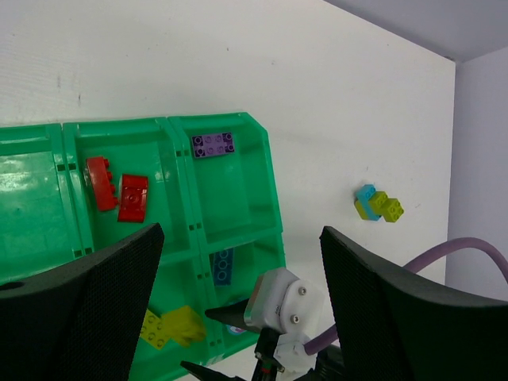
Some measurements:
gripper right or left of the blue lego near (223,258)? Format: JSON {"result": "right"}
If the gripper were moved to the right, would it end up farther from the purple brick near (214,144)? Format: JSON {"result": true}
would the gripper's fingertips end up short of the blue lego near (223,258) after going 12 inches forward? Format: JSON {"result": false}
Starting from the purple brick near (214,144), which way in the image do you go to reach the blue lego near (223,258): up or down? Format: JSON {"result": "down"}
